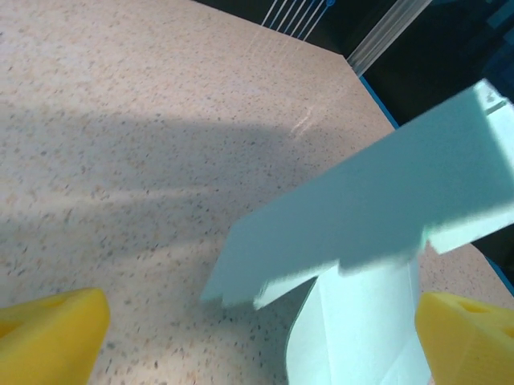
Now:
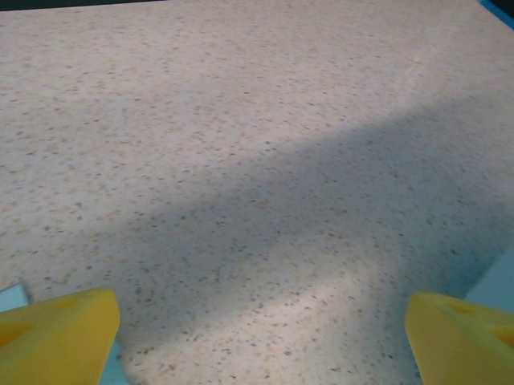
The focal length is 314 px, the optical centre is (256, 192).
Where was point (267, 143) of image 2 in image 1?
[157, 115]
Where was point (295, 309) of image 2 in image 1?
[147, 263]
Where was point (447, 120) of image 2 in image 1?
[319, 146]
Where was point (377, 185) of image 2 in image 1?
[251, 177]
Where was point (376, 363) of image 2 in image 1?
[216, 323]
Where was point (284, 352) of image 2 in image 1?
[124, 301]
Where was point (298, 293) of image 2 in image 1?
[153, 250]
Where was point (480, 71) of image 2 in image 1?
[349, 121]
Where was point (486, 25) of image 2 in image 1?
[359, 92]
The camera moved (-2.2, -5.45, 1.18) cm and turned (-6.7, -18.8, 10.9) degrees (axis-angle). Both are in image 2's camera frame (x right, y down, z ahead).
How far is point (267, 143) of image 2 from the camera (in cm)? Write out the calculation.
Match in image 1: (157, 115)
Lens distortion: small
Without the rotation = (157, 115) rotated by (6.7, 18.8, -10.9) degrees = (245, 90)
Parallax in y = 90 - 143 = -53 px
Pixels from centre = 90 - 192 = -102 px
Depth = (focal length × move down - pixels from centre × move ahead) / parallax = (314 × (-5.45) - (-102) × 1.18) / (-53) = (-1711.3 - (-120.36)) / (-53) = -1590.94 / (-53) = 30.0 cm
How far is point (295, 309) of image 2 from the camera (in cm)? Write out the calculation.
Match in image 1: (147, 263)
Lens distortion: small
Without the rotation = (147, 263) rotated by (6.7, 18.8, -10.9) degrees = (265, 231)
Parallax in y = 231 - 309 = -78 px
Pixels from centre = 231 - 192 = 39 px
Depth = (focal length × move down - pixels from centre × move ahead) / parallax = (314 × (-5.45) - 39 × 1.18) / (-78) = (-1711.3 - 46.02) / (-78) = -1757.32 / (-78) = 22.5 cm
